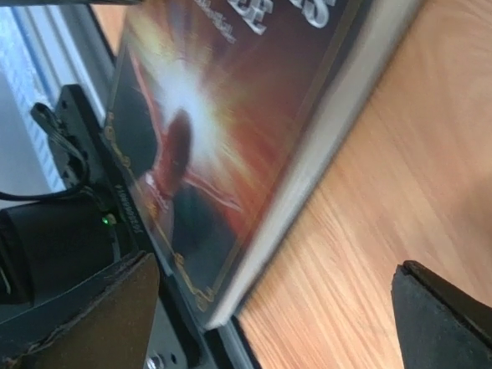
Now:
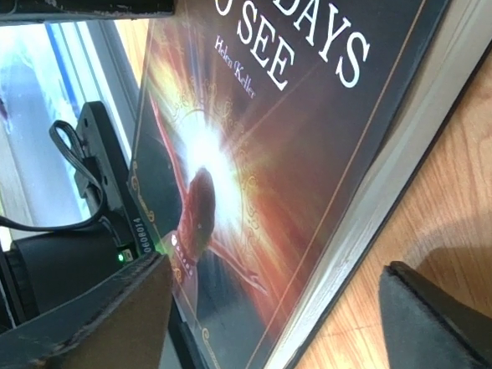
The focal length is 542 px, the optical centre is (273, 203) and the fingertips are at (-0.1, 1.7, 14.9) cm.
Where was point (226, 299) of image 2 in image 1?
[200, 223]
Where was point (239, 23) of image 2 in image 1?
out of view
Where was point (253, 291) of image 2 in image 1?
[227, 210]
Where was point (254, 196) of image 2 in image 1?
[230, 127]
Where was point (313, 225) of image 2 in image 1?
[283, 142]
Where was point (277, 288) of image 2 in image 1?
[250, 202]
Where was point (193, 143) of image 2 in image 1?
[172, 88]
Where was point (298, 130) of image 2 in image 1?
[272, 66]
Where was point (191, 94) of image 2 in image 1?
[172, 45]
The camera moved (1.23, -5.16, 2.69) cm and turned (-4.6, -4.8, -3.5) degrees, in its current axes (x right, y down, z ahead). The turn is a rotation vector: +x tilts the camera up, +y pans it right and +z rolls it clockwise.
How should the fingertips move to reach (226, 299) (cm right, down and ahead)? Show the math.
Same point in image 1: (200, 223)
Lens distortion: small
With the camera's turn undone = (200, 223) rotated by (4.6, 4.8, 3.5) degrees = (246, 176)
Parallax in y = 176 - 299 = -123 px
Pixels from centre = 176 - 203 = -27 px
Depth = (focal length · move down - pixels from centre · move ahead) / parallax = (542 · (-5.16) - (-27) · 2.69) / (-123) = (-2796.72 - (-72.63)) / (-123) = -2724.09 / (-123) = 22.1 cm
Right of the camera = (x - centre x) · depth / focal length = (226 - 273) · 22.1 / 542 = -1.9 cm
Down from the camera = (y - centre y) · depth / focal length = (299 - 203) · 22.1 / 542 = 3.9 cm
From the fingertips = (right, down, depth) - fingertips = (-1.9, 3.9, 22.1) - (-0.1, 1.7, 14.9) = (-1.8, 2.2, 7.2) cm
If I closed now, would that point be between the fingertips? no
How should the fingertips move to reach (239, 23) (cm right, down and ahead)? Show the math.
Same point in image 1: out of view, so can't triangulate
Depth ≈ 17.7 cm
Right of the camera = (x - centre x) · depth / focal length = (239 - 273) · 17.7 / 542 = -1.1 cm
Down from the camera = (y - centre y) · depth / focal length = (23 - 203) · 17.7 / 542 = -5.9 cm
From the fingertips = (right, down, depth) - fingertips = (-1.1, -5.9, 17.7) - (-0.1, 1.7, 14.9) = (-1.0, -7.6, 2.8) cm
If I closed now, would that point be between the fingertips? no
